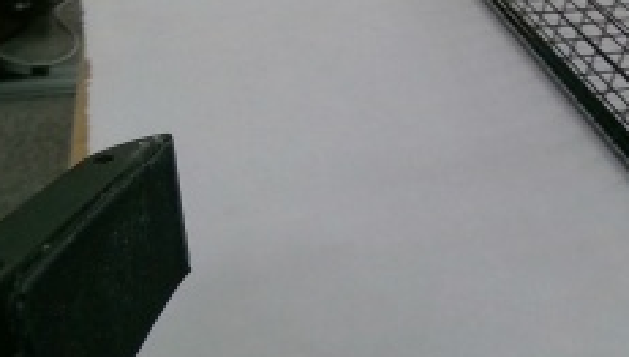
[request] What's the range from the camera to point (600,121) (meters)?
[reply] I'd say 0.201m.
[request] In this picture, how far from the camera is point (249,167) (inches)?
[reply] I'd say 7.3in.
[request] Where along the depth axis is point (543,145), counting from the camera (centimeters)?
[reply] 19.6cm from the camera.
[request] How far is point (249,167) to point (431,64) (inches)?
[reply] Close to 3.6in.
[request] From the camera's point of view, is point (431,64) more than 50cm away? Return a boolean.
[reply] False
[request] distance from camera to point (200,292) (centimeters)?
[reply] Estimated at 15.4cm.
